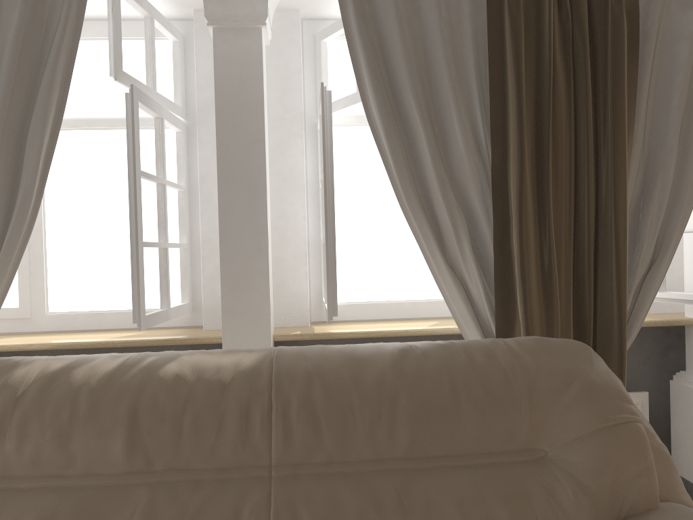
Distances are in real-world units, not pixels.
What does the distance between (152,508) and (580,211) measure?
1678 mm

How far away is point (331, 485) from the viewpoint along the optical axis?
132cm

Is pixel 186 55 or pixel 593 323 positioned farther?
pixel 186 55

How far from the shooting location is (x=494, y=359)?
153cm

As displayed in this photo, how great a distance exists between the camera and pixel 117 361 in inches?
60.1

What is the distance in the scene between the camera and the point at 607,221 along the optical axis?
6.96ft

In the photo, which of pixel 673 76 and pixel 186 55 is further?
pixel 186 55

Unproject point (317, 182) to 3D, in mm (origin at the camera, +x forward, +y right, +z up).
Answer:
(2960, -145, 382)

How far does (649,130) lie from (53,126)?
7.09 ft

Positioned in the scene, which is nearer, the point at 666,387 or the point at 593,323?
the point at 593,323

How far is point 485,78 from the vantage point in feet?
7.09

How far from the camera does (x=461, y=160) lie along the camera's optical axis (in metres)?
2.16

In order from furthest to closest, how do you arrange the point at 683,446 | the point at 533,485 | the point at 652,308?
the point at 652,308
the point at 683,446
the point at 533,485

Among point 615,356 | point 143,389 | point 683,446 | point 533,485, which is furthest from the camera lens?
point 683,446

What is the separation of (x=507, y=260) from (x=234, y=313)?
1110 millimetres

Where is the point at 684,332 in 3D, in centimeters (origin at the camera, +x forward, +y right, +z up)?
(298, 168, -36)

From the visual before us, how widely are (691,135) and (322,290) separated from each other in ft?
5.50

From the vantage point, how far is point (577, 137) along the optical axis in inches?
84.9

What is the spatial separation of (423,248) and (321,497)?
3.62 ft

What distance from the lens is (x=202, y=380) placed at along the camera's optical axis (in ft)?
4.75

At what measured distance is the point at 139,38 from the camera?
2903 mm

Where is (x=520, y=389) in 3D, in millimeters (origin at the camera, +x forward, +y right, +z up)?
(1452, 420, -314)

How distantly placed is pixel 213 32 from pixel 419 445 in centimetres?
187
